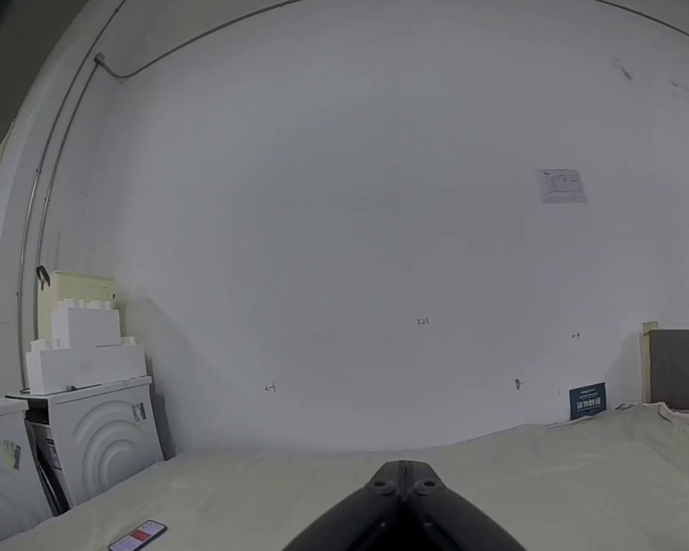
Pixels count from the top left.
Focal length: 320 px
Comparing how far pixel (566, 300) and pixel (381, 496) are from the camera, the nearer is pixel (381, 496).
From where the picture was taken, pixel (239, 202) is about 1.406 m away.
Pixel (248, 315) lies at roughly 1.303 m from the camera.
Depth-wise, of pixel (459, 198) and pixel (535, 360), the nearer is pixel (535, 360).
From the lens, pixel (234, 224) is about 1.392 m away.
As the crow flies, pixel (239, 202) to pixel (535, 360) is 1.429 m.
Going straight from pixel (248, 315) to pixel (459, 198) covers 0.986 m.
